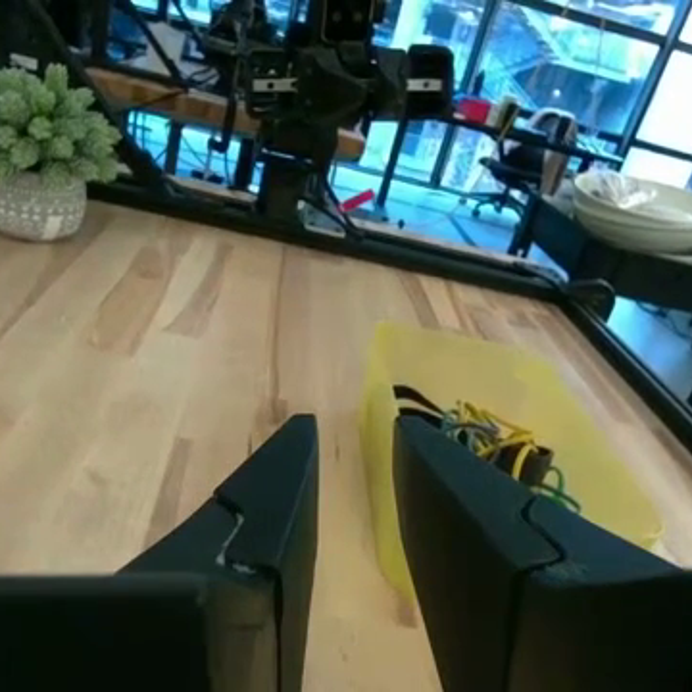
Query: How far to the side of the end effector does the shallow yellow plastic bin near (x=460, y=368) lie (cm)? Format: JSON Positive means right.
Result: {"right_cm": 9.4}
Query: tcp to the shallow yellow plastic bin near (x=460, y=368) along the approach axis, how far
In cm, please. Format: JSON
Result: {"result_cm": 30.8}
